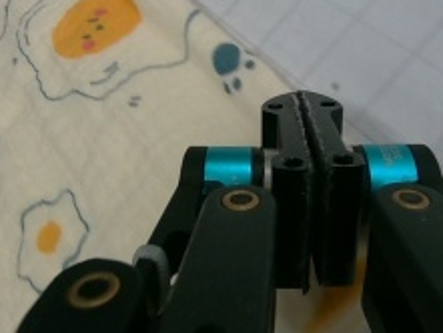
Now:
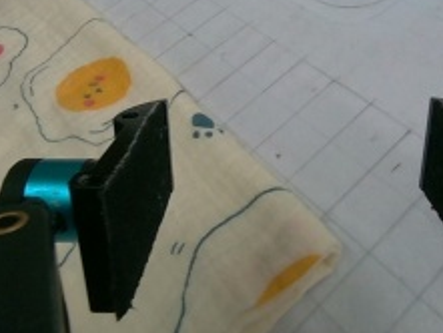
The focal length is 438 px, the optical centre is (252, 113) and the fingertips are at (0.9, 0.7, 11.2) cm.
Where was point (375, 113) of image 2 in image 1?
out of view
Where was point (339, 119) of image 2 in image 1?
[427, 15]
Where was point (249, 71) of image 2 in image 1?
out of view
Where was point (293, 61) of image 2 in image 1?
out of view
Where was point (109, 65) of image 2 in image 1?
out of view
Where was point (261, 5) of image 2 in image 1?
out of view
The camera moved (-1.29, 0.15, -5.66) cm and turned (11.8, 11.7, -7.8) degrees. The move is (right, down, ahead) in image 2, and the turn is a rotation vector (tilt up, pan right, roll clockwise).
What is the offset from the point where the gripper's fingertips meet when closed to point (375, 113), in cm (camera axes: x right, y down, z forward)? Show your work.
Match in image 1: out of view, so can't triangulate
Estimated depth ≈ 17.4 cm
Right of the camera = (x - centre x) * depth / focal length = (375 - 252) * 17.4 / 438 = 4.9 cm
Down from the camera = (y - centre y) * depth / focal length = (113 - 113) * 17.4 / 438 = 0.0 cm
Offset = (right, down, depth) - fingertips = (4.9, 0.0, 17.4) - (0.9, 0.7, 11.2) = (4.0, -0.7, 6.2) cm
Between the fingers? no
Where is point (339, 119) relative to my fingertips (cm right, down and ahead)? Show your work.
Match in image 1: (427, 15)
Lens distortion: small
Corrected for the turn = (427, 15) rotated by (-11.8, -11.7, 7.8) degrees = (332, 127)
Shift in y = 127 - 119 = 8 px, too small to triangulate
Estimated depth ≈ 17.6 cm
Right of the camera = (x - centre x) * depth / focal length = (339 - 252) * 17.6 / 438 = 3.5 cm
Down from the camera = (y - centre y) * depth / focal length = (119 - 113) * 17.6 / 438 = 0.2 cm
Offset = (right, down, depth) - fingertips = (3.5, 0.2, 17.6) - (0.9, 0.7, 11.2) = (2.6, -0.5, 6.4) cm
Between the fingers? no
